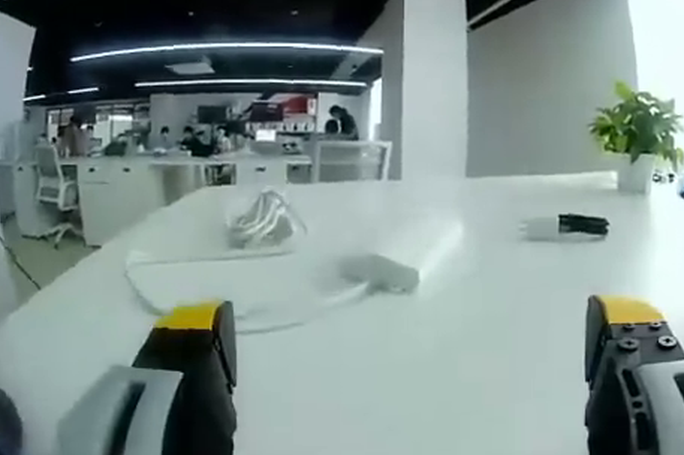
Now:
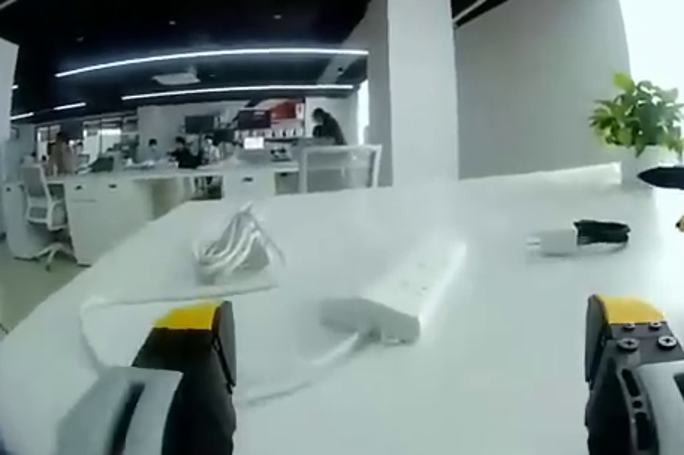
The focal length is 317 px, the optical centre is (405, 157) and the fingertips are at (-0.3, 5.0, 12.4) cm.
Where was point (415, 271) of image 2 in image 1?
[418, 239]
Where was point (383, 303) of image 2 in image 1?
[389, 257]
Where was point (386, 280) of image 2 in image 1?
[394, 243]
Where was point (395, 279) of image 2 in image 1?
[402, 243]
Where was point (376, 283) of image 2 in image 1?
[386, 244]
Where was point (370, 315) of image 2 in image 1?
[378, 269]
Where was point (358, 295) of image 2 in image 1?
[371, 251]
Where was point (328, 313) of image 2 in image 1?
[342, 268]
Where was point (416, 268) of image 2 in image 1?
[419, 237]
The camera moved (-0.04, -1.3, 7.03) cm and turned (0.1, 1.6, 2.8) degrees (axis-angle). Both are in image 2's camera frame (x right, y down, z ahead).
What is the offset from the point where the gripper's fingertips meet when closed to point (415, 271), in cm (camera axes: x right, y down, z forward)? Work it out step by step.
Match in image 1: (418, 239)
Lens distortion: too large to triangulate
Depth by eye ≈ 29.0 cm
Right of the camera ≈ 1.0 cm
Down from the camera ≈ 10.9 cm
From the fingertips = (right, down, depth) - fingertips = (1.0, 10.9, 29.0) - (-0.3, 5.0, 12.4) = (1.3, 5.9, 16.6) cm
Would the fingertips close on that exact spot? no
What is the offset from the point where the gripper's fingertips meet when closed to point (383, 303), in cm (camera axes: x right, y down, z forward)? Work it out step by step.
Match in image 1: (389, 257)
Lens distortion: too large to triangulate
Depth by eye ≈ 22.8 cm
Right of the camera ≈ -1.7 cm
Down from the camera ≈ 11.3 cm
From the fingertips = (right, down, depth) - fingertips = (-1.7, 11.3, 22.8) - (-0.3, 5.0, 12.4) = (-1.4, 6.3, 10.4) cm
Would the fingertips close on that exact spot? no
